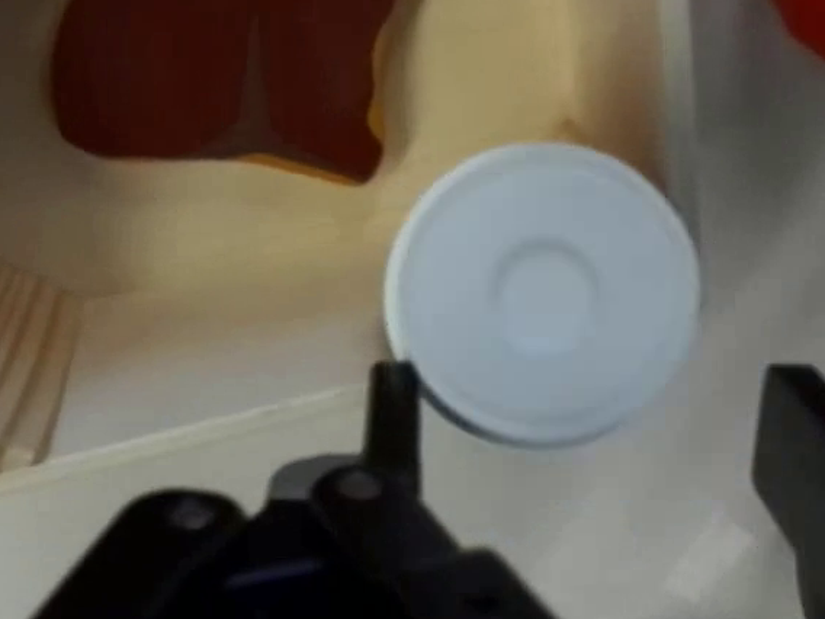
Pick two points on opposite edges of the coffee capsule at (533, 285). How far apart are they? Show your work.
Actual size ≈ 4.7 cm
Opposite edges: (439, 180), (643, 407)
Apparent size = √((643 - 439)² + (407 - 180)²) = 305 px
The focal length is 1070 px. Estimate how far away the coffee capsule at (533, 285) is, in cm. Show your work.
Distance = focal length × actual size / apparent size = 1070 × 4.7 / 305 = 16.5 cm
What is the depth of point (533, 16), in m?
0.214
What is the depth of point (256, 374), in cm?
19.7
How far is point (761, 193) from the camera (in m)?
0.243
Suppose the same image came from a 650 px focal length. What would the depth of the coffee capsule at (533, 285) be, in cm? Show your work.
Distance = focal length × actual size / apparent size = 650 × 4.7 / 305 = 10.0 cm
